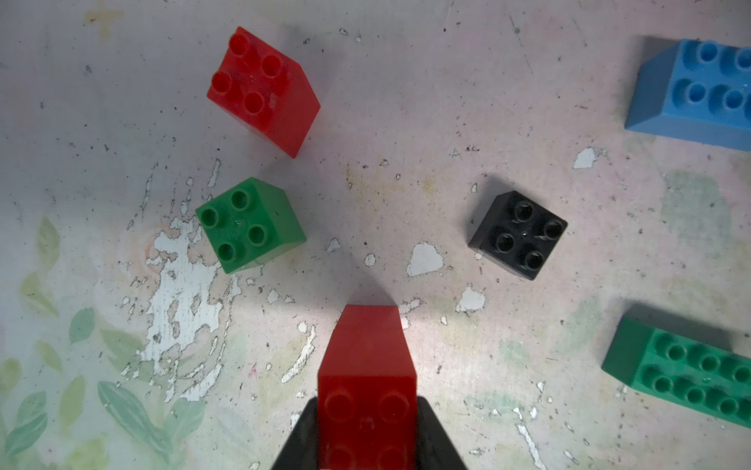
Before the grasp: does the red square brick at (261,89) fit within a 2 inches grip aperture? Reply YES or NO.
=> YES
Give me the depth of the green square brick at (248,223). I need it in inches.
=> 4.7 inches
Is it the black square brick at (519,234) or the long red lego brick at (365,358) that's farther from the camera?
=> the black square brick
